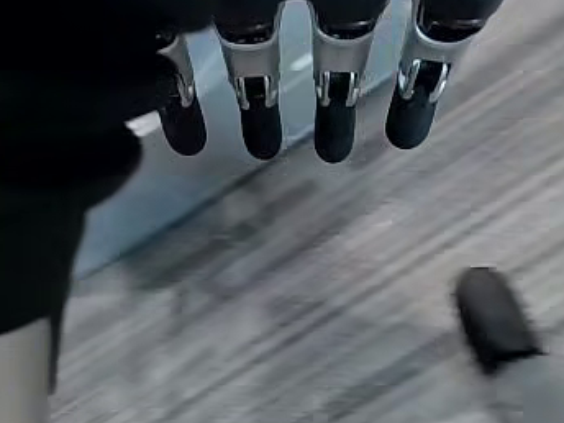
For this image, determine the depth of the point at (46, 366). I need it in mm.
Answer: Looking through the camera, the point at (46, 366) is about 94 mm away.
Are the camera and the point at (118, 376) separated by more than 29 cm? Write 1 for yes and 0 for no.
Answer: 1
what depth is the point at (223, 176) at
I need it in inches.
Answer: The range from the camera to the point at (223, 176) is 23.3 in.
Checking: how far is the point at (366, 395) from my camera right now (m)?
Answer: Measured from the camera, the point at (366, 395) is 0.549 m away.
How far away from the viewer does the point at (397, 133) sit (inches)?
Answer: The distance from the camera to the point at (397, 133) is 7.2 in.
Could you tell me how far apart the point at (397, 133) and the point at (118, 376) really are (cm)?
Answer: Measured point to point, the point at (397, 133) and the point at (118, 376) are 53.5 cm apart.
